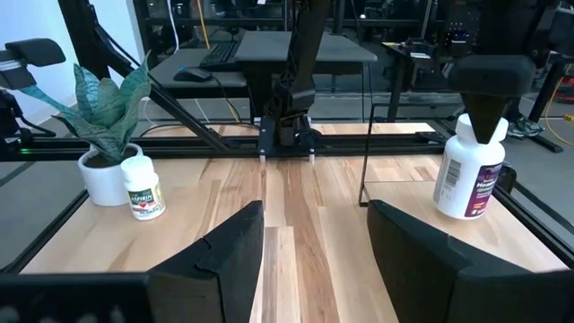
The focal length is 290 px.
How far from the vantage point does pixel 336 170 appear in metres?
0.593

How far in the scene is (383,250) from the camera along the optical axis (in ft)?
0.296

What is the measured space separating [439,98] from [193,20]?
9.552ft

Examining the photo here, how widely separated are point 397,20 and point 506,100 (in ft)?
11.247

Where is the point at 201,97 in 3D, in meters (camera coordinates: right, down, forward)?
(-0.294, -0.210, 0.933)

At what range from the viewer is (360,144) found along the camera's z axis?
26.44 inches

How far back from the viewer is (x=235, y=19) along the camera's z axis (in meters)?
3.215

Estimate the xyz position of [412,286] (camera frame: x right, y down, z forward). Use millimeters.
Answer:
(31, 32, 74)

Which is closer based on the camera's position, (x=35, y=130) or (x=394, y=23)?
(x=35, y=130)

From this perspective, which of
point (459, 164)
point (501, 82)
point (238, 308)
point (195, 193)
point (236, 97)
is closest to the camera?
point (238, 308)

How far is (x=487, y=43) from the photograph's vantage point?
297 millimetres

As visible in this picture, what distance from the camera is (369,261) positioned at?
1.306 feet

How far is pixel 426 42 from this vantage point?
236.7cm

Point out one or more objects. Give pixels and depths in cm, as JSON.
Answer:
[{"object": "desk", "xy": [270, 45], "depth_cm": 104.8}]

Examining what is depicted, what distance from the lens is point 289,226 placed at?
0.455 m

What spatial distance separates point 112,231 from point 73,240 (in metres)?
0.051

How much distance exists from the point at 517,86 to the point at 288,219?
1.104 ft

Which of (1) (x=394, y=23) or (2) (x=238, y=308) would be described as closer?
(2) (x=238, y=308)
